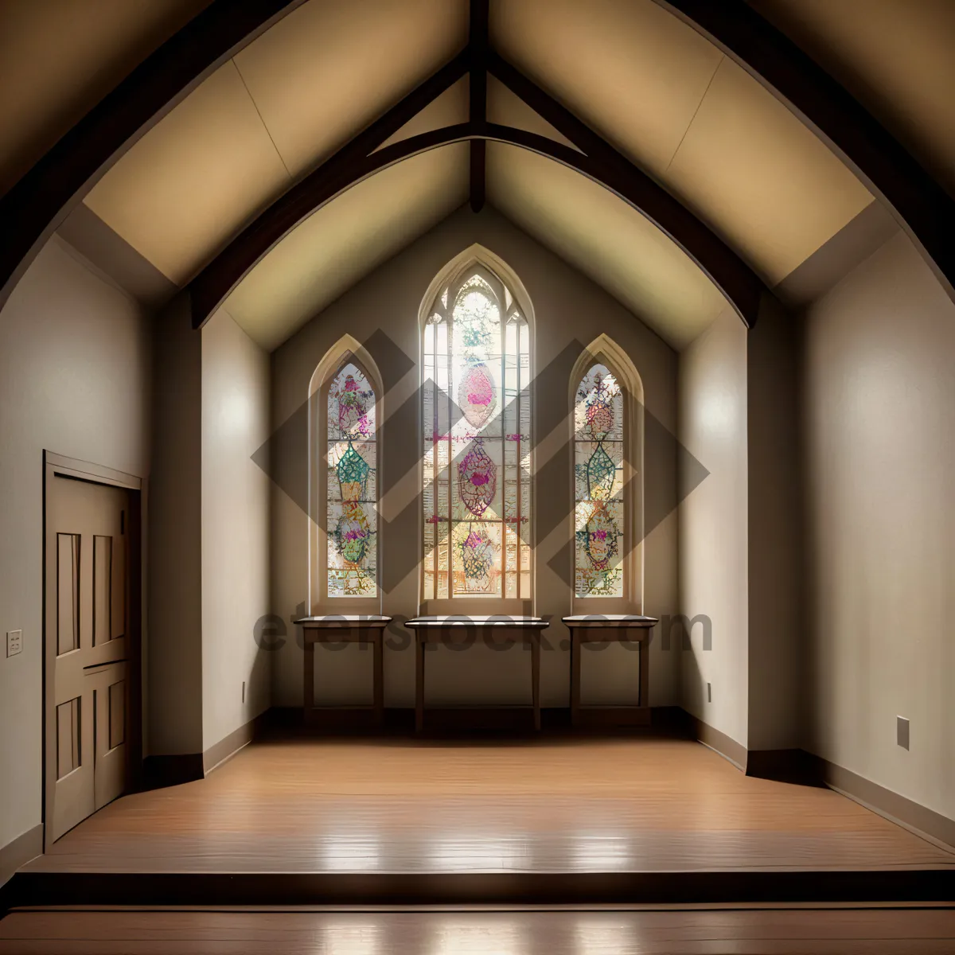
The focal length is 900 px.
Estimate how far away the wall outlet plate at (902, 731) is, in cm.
414.5
